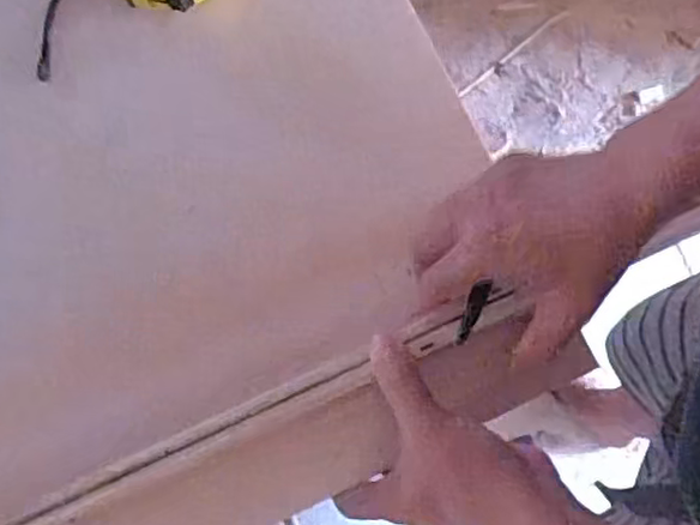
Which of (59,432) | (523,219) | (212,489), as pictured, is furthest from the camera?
(59,432)

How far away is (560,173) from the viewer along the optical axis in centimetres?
43.9

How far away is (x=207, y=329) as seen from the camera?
562 millimetres

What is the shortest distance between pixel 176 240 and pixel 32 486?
0.183 meters

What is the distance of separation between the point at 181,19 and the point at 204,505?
1.114ft

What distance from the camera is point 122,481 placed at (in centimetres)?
46.2

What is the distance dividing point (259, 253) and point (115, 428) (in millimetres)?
152

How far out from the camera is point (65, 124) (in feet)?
1.901

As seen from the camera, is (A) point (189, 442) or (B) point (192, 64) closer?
(A) point (189, 442)

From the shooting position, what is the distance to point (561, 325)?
0.442 metres

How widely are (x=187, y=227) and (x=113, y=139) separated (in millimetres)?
82

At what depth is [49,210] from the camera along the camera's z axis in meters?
0.581

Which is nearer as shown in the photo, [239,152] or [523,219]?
[523,219]

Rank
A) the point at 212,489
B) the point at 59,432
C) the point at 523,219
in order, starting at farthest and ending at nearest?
the point at 59,432
the point at 212,489
the point at 523,219

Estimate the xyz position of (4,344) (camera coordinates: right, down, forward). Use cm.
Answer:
(-24.0, 5.7, 56.6)

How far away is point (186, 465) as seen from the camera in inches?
18.58

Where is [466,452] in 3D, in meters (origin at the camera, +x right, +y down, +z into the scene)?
(0.065, 0.105, 0.435)

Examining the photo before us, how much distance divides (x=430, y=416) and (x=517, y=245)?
0.109 m

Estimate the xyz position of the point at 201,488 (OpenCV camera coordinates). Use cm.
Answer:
(-8.8, 13.5, 48.3)

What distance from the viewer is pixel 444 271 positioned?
0.470 metres

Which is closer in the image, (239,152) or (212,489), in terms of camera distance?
(212,489)

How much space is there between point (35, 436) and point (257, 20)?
0.328 m

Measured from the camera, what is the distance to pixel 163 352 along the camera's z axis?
0.556 metres
